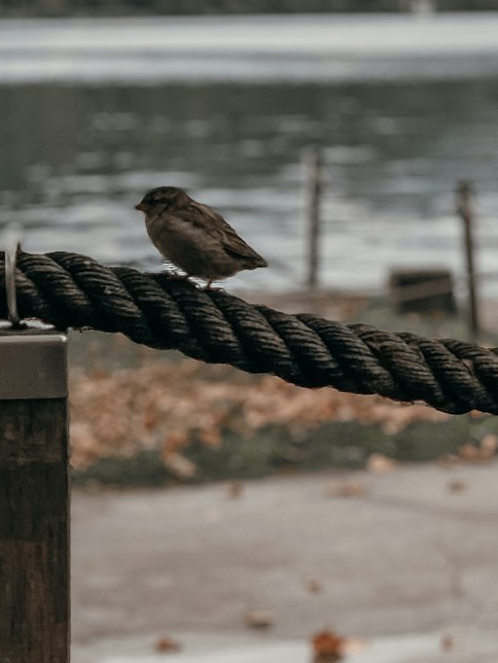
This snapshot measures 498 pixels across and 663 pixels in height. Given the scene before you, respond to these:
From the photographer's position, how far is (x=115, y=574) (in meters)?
6.90

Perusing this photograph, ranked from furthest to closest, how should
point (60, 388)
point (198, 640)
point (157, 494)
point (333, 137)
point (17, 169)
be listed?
1. point (333, 137)
2. point (17, 169)
3. point (157, 494)
4. point (198, 640)
5. point (60, 388)

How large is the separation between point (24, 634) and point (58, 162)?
169 feet

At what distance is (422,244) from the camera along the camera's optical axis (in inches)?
1181

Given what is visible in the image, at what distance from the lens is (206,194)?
41.9m

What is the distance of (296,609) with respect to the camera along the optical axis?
21.1 ft

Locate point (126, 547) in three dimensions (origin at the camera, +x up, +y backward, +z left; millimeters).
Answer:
(-953, -7314, 540)

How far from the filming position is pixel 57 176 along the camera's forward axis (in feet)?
157

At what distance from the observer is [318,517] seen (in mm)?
7753

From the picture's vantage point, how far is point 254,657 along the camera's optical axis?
590cm

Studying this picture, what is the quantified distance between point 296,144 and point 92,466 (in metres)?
51.6

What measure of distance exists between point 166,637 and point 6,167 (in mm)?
46599

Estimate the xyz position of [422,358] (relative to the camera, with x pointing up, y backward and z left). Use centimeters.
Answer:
(-3, -212, -22)

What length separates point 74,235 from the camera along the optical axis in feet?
110

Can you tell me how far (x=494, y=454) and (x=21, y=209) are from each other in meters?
31.2

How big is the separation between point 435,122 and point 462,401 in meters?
72.7

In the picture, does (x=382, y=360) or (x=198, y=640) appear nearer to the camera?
(x=382, y=360)

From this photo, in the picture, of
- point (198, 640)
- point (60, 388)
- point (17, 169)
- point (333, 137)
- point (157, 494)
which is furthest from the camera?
point (333, 137)

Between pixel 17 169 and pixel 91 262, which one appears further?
pixel 17 169

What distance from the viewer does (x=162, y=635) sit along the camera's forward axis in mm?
6171

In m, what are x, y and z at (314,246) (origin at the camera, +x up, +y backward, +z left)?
(0.89, -17.23, -0.69)

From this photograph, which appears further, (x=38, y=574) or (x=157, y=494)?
(x=157, y=494)

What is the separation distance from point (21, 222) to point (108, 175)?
11669 millimetres
